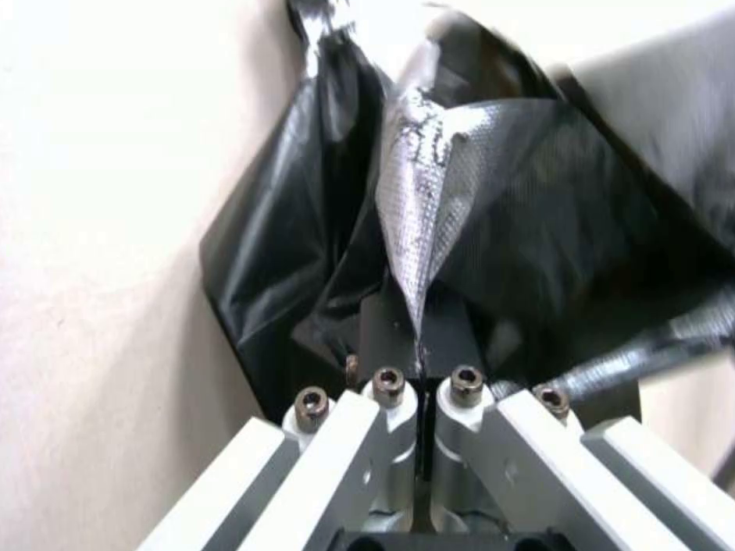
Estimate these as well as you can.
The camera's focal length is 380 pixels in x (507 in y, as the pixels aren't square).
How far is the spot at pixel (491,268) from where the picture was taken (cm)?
The depth is 15 cm.

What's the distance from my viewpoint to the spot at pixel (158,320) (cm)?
I'd say 24 cm.

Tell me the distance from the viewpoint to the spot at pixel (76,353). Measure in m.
Roughly 0.22 m.

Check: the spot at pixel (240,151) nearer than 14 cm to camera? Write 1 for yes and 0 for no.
0

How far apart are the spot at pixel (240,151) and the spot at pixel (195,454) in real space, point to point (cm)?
~16 cm

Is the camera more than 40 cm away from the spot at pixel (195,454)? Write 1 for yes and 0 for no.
0

